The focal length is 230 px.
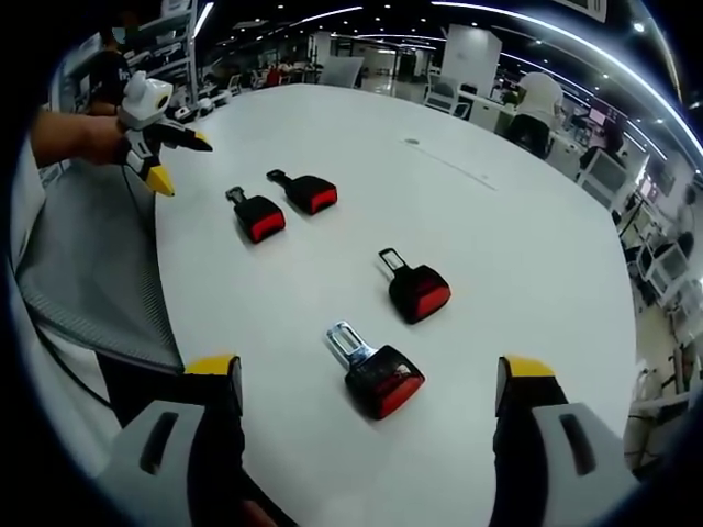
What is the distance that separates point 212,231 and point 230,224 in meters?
0.029

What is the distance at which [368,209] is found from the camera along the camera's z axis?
0.346 meters

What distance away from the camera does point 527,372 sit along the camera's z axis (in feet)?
0.238

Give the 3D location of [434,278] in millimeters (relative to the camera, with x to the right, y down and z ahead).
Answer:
(77, 16, 228)

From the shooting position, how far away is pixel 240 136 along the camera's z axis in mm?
534

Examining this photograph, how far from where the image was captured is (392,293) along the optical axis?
0.756 ft

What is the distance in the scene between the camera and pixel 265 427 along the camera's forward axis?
0.471 ft

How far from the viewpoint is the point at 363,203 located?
1.164 feet

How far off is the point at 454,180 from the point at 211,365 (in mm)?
520

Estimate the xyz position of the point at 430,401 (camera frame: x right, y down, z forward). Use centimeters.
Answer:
(6.4, 12.3, 17.3)

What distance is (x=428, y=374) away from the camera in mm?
190

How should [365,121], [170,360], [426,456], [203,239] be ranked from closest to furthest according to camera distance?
[426,456] → [170,360] → [203,239] → [365,121]

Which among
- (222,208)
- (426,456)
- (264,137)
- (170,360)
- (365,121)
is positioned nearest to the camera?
(426,456)

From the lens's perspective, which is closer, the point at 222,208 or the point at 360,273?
the point at 360,273

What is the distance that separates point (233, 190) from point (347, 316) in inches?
11.84

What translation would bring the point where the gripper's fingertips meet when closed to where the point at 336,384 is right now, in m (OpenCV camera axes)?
(-0.022, 0.043, 0.053)

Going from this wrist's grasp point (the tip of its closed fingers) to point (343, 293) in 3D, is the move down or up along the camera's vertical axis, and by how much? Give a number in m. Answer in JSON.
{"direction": "up", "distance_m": 0.029}

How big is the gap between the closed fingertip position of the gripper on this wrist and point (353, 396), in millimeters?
70

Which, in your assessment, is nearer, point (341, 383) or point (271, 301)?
point (341, 383)

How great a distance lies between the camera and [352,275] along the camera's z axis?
260 mm

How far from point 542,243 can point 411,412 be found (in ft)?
1.344

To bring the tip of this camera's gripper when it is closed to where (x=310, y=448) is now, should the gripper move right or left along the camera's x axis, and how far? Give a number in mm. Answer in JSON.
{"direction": "left", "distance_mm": 42}

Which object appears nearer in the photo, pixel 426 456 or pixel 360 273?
pixel 426 456

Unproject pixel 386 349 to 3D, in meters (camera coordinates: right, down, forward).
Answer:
(0.022, 0.069, 0.175)

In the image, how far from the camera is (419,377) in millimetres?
162

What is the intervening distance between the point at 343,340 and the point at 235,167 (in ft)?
1.377

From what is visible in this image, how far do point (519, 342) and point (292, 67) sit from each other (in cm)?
443.3
